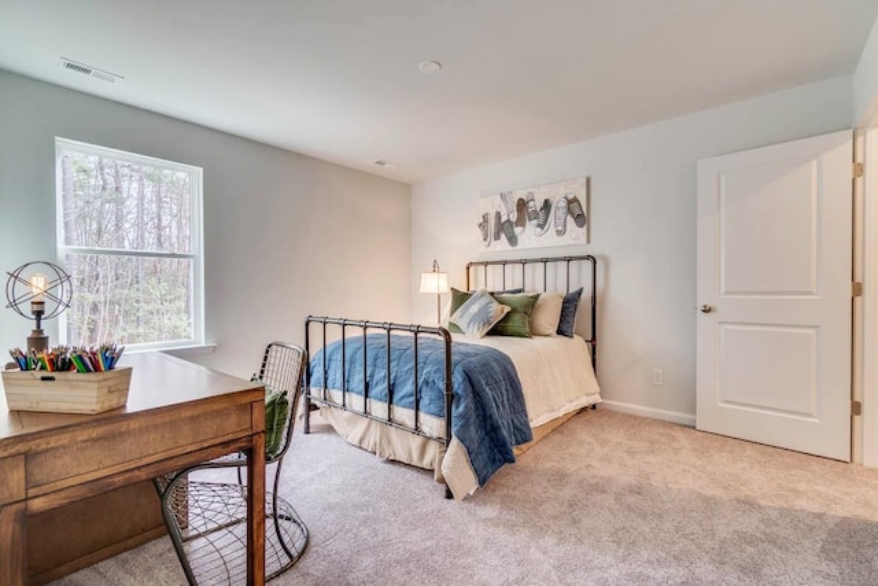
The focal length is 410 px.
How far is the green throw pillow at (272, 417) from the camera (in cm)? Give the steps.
Edges: (255, 373), (272, 459)
Physical size ~ 34.9 cm
Size in the image = sqrt((272 - 255)**2 + (459 - 373)**2) = 88 px
Depth = focal length * physical size / size in the image = 410 * 34.9 / 88 = 162.6 cm
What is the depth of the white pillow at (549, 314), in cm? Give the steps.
Edges: (549, 292), (542, 336)
Physical size ~ 36.9 cm
Size in the image = sqrt((549 - 542)**2 + (336 - 292)**2) = 45 px
Depth = focal length * physical size / size in the image = 410 * 36.9 / 45 = 336.2 cm
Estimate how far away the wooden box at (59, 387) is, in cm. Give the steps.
Edges: (3, 392), (129, 389)
Physical size ~ 30.0 cm
Size in the image = sqrt((129 - 3)**2 + (392 - 389)**2) = 126 px
Depth = focal length * physical size / size in the image = 410 * 30.0 / 126 = 97.6 cm
